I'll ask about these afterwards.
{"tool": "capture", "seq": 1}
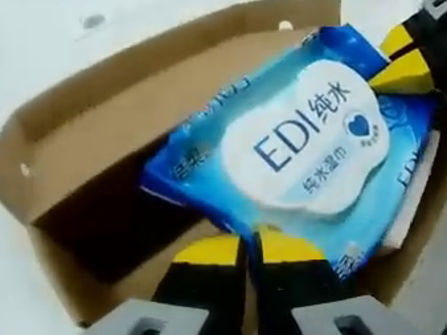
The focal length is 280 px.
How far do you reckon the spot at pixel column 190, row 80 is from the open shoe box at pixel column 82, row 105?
12.1 centimetres
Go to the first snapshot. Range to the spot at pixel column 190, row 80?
24.1 centimetres
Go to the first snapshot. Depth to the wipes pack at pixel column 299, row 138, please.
14.0 centimetres
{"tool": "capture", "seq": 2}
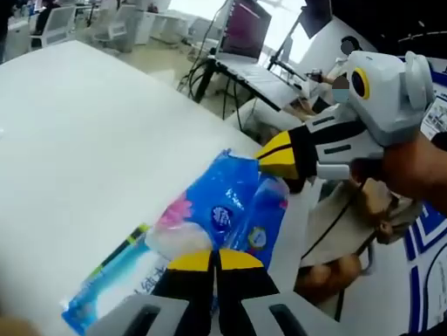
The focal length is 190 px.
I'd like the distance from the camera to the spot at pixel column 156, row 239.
11.4 centimetres
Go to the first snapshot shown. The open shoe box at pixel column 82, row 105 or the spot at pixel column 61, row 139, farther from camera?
the open shoe box at pixel column 82, row 105
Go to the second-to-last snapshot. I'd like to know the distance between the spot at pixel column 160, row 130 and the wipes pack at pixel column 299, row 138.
8.3 centimetres
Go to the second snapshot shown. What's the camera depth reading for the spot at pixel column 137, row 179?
24.8 centimetres
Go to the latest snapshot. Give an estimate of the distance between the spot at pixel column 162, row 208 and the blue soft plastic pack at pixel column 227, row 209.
13.6 centimetres
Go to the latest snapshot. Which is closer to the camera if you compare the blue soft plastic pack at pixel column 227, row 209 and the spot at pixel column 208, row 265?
the spot at pixel column 208, row 265
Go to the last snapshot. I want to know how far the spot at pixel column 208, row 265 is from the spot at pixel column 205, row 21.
457.2 centimetres
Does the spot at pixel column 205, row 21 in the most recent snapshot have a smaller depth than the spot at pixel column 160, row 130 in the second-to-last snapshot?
no
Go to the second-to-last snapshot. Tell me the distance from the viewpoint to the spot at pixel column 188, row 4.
39.7 centimetres
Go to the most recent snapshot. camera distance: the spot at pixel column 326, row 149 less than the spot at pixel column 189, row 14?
yes
